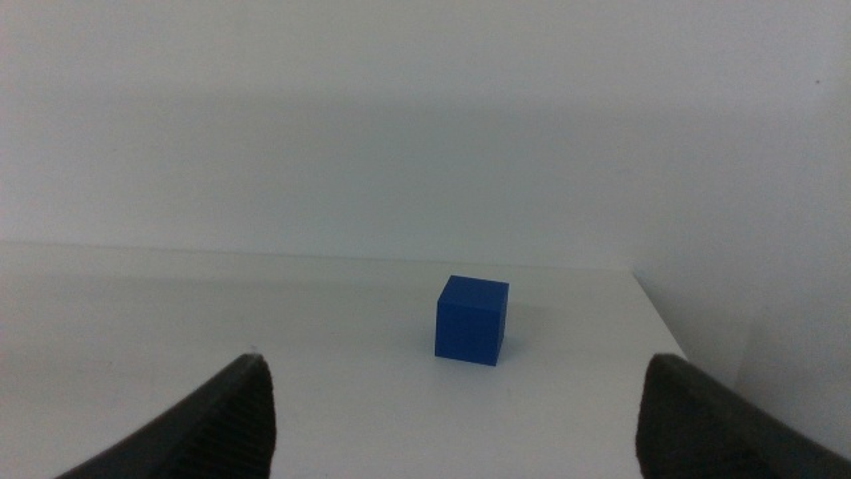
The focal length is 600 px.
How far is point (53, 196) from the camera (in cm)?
65.6
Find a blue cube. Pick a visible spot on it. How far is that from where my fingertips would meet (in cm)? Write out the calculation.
Where the fingertips would meet: pixel (453, 404), depth: about 11.9 cm
Blue cube: pixel (474, 298), depth: about 46.9 cm
Ahead = object depth - fingertip depth = 46.9 - 11.9 = 35.0 cm
Right of the fingertips: about 3.7 cm
Down from the fingertips: about 1.2 cm
Total distance = sqrt(ahead^2 + right^2 + down^2) = sqrt(35.0^2 + 3.7^2 + 1.2^2) = 35.2 cm
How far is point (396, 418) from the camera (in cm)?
41.4
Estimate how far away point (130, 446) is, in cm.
8.2
